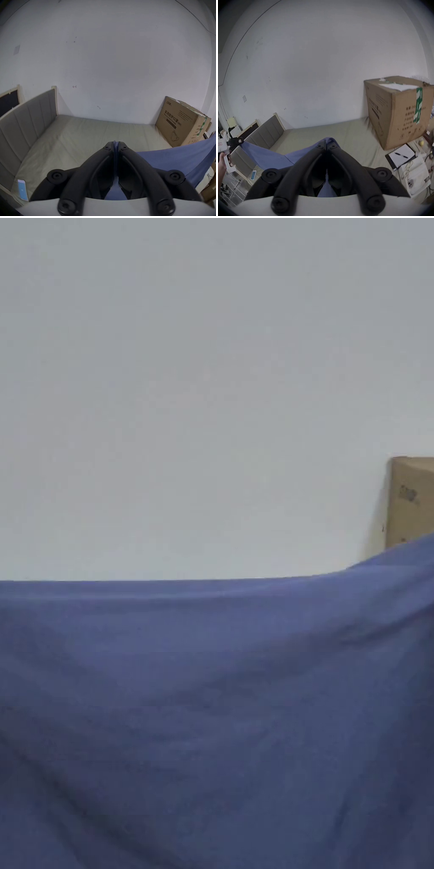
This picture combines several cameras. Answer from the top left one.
* **point x=149, y=94 behind point x=138, y=146 (depth):** 26.8 cm
* **camera depth of the beige mattress @ x=97, y=134:** 84.0 cm
* **point x=102, y=161 depth value:** 6.6 cm
* **deeper object, point x=168, y=104 vs point x=63, y=45:** point x=168, y=104
* **point x=126, y=160 depth:** 6.8 cm
